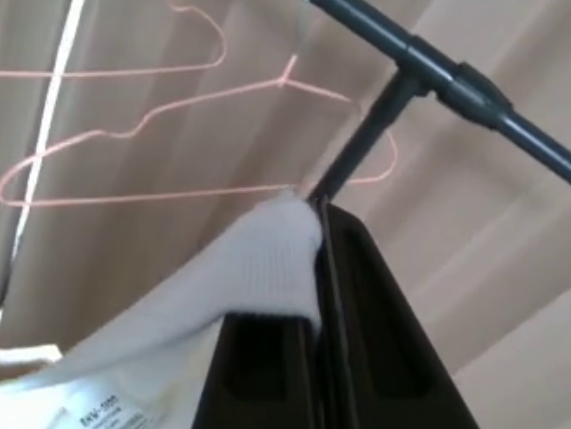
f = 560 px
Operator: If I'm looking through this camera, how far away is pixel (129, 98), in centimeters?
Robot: 85.6 cm
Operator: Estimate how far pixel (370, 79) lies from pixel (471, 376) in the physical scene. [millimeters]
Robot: 526 mm
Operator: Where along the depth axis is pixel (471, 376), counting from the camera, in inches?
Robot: 36.7 in
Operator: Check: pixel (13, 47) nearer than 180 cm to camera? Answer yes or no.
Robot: Yes
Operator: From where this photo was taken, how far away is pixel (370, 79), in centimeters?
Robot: 71.1 cm
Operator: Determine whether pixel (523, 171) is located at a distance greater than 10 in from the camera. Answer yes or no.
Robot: Yes
